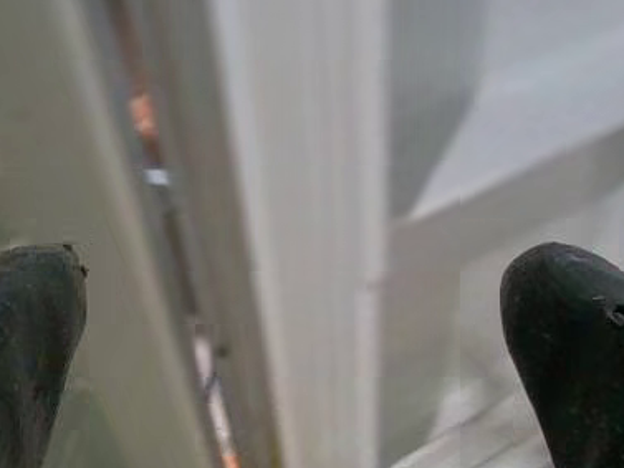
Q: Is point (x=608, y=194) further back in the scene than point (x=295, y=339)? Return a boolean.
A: True
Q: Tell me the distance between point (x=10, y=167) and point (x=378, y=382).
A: It's about 24.5cm.
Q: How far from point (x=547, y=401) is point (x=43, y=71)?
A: Roughly 30.3cm in a straight line.
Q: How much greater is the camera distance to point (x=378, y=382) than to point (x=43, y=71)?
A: That's about 6.4cm.
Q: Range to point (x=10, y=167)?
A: Close to 37.6cm.
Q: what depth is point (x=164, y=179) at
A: The camera is 35.9cm from point (x=164, y=179).
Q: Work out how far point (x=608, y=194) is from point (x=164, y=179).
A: The distance is about 38.9cm.
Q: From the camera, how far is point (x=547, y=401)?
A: That's 9.2cm.
